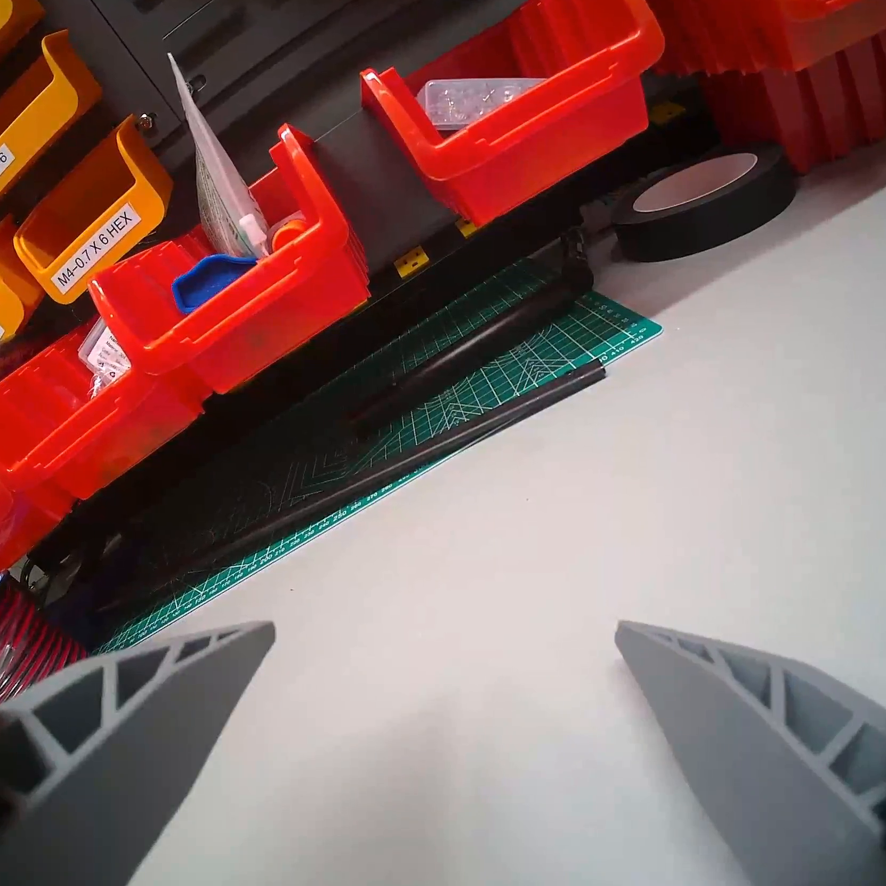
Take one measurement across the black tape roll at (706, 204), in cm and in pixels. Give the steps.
Actual size ≈ 10.9 cm
Edges: (615, 235), (796, 175)
Apparent size = √((796 - 615)² + (235 - 175)²) = 191 px
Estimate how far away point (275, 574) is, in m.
0.26
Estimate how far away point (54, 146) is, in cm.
28.7
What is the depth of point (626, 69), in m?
0.16
